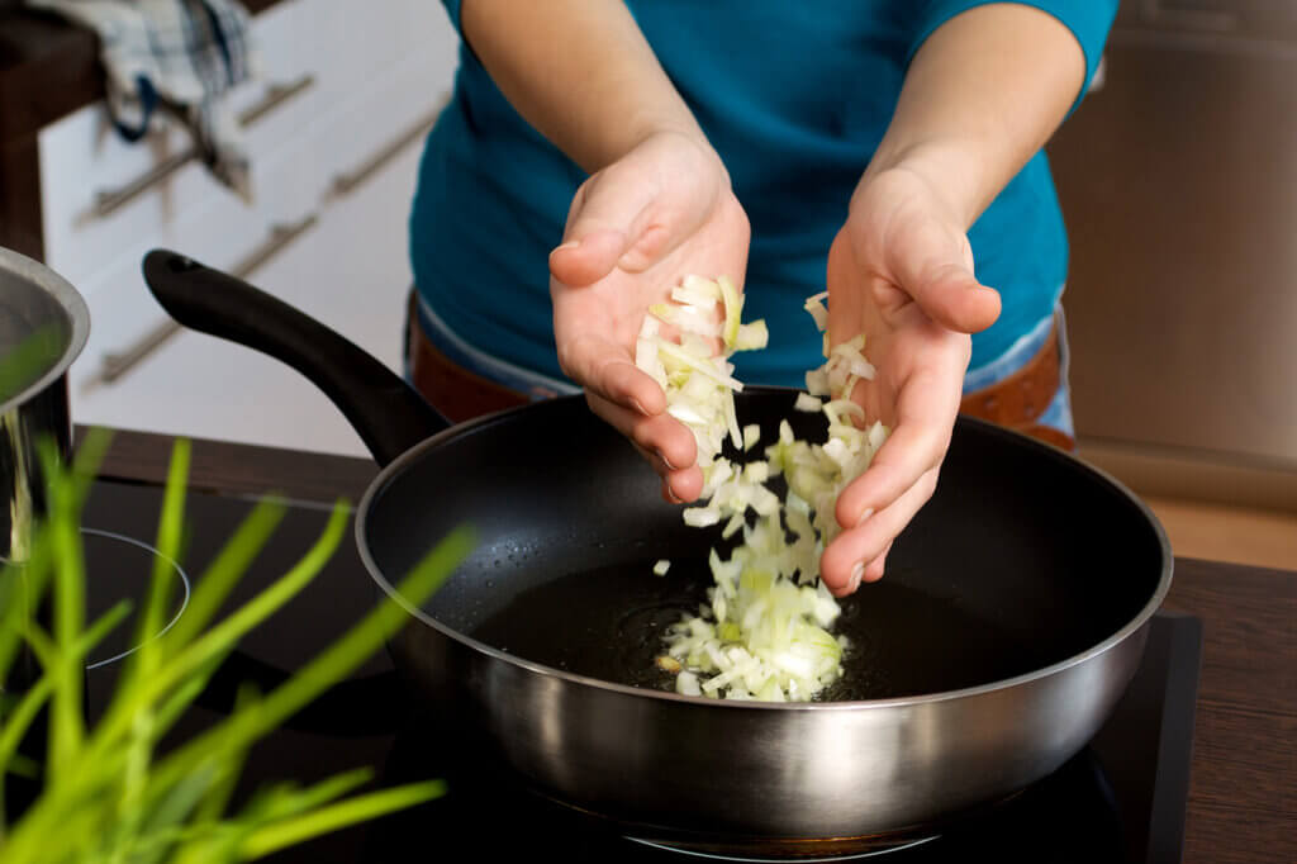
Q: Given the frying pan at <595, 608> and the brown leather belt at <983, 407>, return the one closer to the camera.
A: The frying pan
